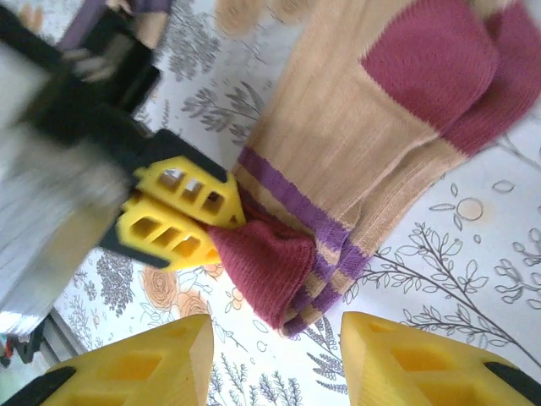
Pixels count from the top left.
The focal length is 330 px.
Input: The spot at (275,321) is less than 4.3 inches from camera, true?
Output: Nope
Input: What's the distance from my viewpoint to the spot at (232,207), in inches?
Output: 6.2 inches
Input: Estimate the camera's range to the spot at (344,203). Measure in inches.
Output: 5.7 inches
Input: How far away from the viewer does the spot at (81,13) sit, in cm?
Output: 29.7 centimetres
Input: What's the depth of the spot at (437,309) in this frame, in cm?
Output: 13.5 centimetres
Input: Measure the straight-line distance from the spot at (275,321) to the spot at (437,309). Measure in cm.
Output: 6.8 centimetres
